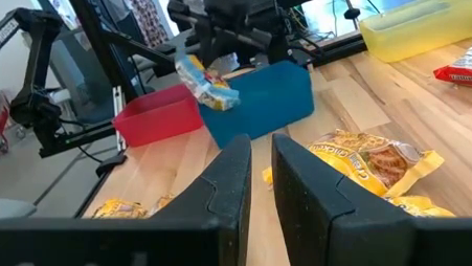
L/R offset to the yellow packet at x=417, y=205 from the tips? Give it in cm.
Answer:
Right: 13.6 cm.
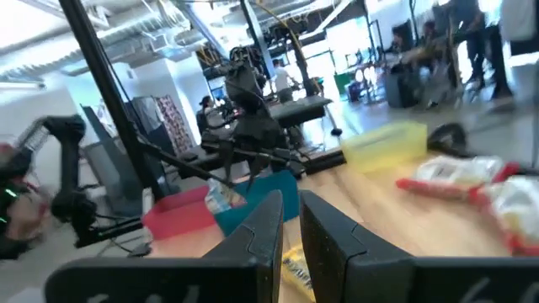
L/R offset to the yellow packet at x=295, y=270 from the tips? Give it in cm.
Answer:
Right: 2.6 cm.
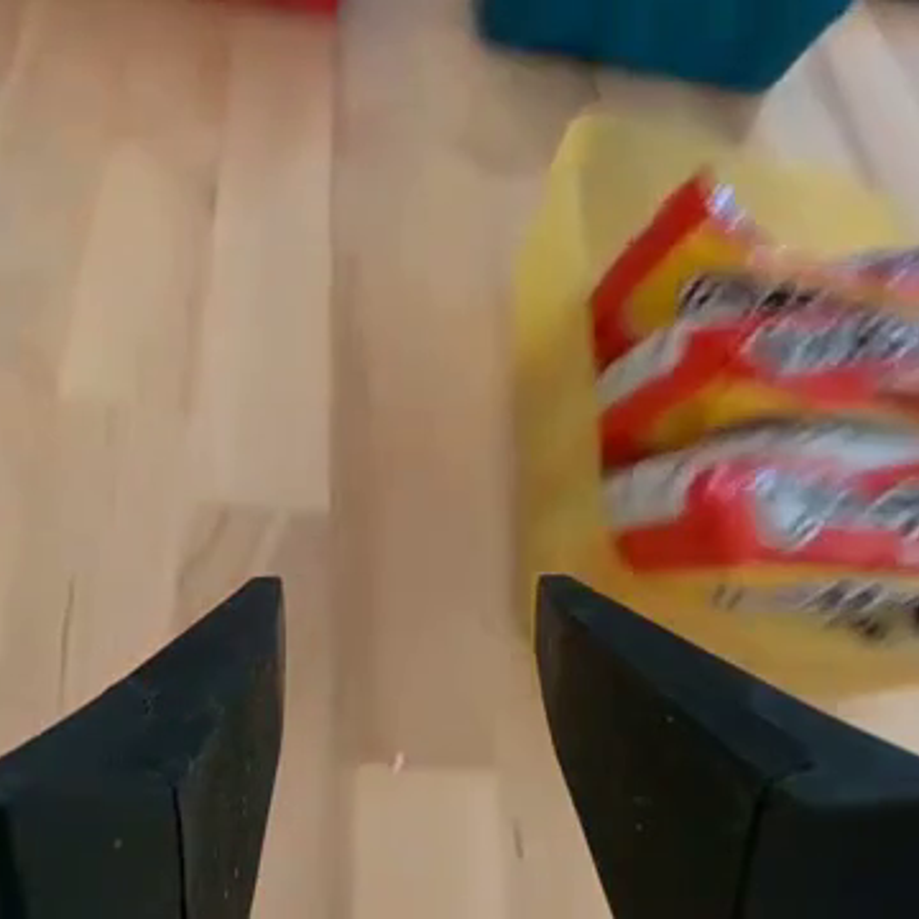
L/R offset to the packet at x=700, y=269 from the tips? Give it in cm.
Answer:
Right: 7.9 cm.
